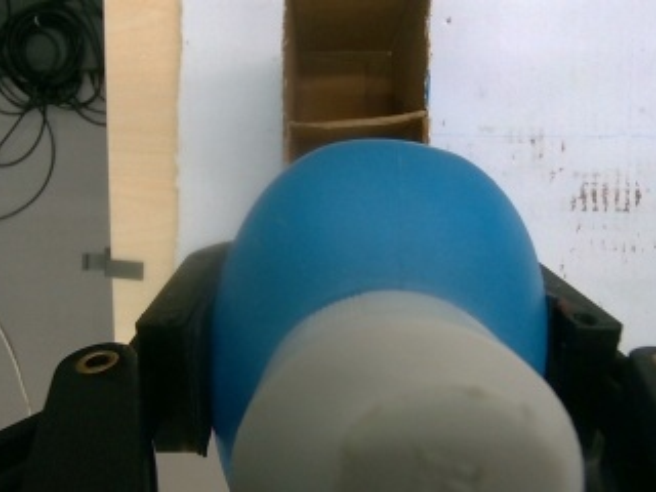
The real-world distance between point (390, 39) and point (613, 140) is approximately 25 cm.
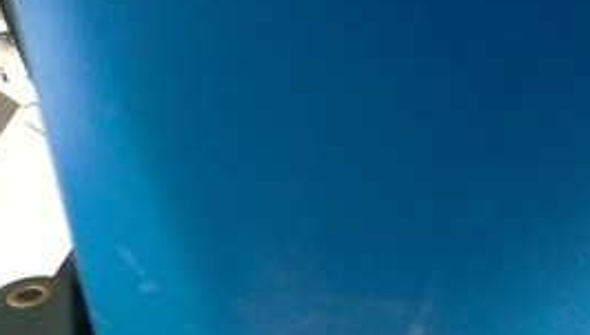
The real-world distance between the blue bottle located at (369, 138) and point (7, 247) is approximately 132 cm.
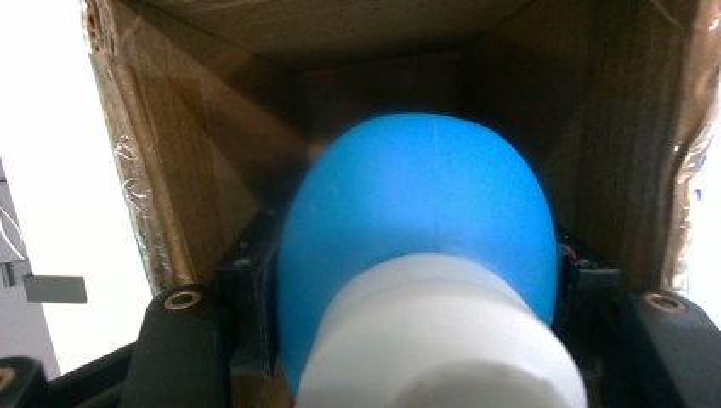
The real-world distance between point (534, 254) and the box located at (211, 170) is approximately 7 cm.
